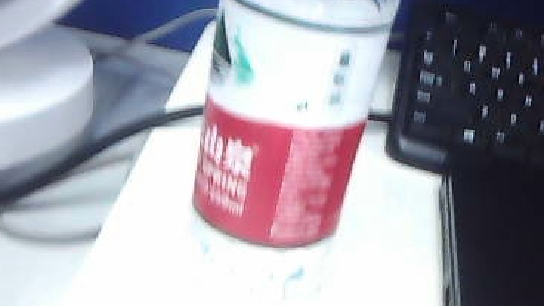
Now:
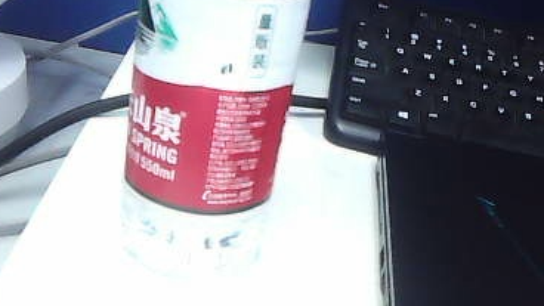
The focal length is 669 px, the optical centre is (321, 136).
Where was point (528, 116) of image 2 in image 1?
out of view
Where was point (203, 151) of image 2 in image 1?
[273, 186]
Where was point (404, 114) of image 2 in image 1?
[470, 133]
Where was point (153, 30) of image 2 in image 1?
[228, 62]
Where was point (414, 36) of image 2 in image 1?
[483, 48]
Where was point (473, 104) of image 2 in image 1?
[543, 125]
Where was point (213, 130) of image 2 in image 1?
[285, 165]
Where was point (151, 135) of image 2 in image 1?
[222, 167]
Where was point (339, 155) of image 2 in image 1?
[402, 179]
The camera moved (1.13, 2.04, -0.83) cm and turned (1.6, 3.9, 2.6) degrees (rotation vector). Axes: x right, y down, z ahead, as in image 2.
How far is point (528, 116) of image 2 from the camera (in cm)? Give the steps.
Same point in image 1: out of view, so can't triangulate
Depth ≈ 45.4 cm
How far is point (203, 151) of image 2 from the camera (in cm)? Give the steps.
Same point in image 1: (273, 186)
Lens distortion: small
Without the rotation = (273, 186) rotated by (-1.6, -3.9, -2.6) degrees = (230, 208)
Parallax in y = 208 − 151 = 57 px
Pixels from centre = 208 − 136 = 72 px
Depth = (focal length × move down − pixels from centre × move ahead) ÷ parallax = (669 × 2.04 − 72 × (-0.83)) ÷ 57 = (1364.76 − (-59.76)) ÷ 57 = 1424.52 ÷ 57 = 25.0 cm
